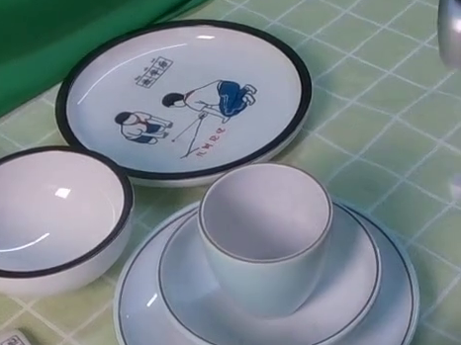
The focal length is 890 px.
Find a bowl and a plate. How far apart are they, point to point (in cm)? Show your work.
Bowl: at (38, 226), depth ≈ 57.5 cm
Plate: at (187, 98), depth ≈ 68.7 cm
Offset in the image plane ≈ 13.4 cm
Depth offset = 68.7 − 57.5 = 11.2 cm
Straight-line distance = √(offset in the image plane² + depth offset²) = √(13.4² + 11.2²) = 17.5 cm
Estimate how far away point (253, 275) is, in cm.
47.2
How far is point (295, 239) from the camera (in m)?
0.496
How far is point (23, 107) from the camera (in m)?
0.697
